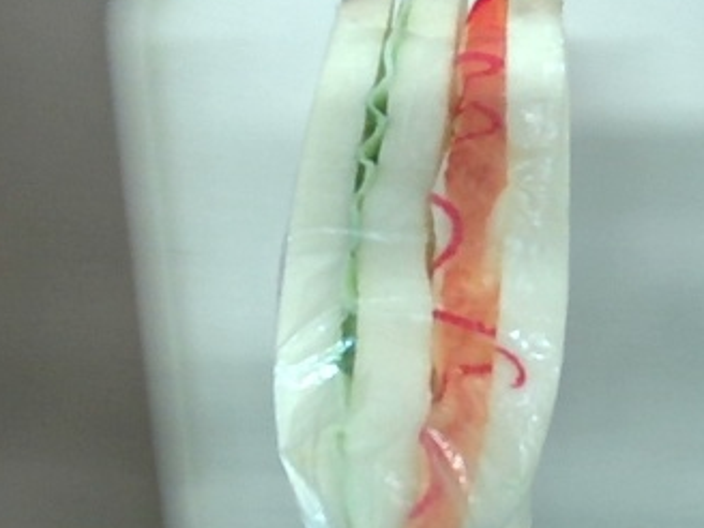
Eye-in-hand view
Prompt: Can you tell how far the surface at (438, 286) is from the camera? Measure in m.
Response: 0.128 m

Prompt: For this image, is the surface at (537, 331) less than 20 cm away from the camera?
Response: yes

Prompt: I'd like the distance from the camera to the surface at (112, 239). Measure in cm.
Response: 30.1 cm

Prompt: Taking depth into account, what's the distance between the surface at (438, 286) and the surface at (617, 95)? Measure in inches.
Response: 6.3 in

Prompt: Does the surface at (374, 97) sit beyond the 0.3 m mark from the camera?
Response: no

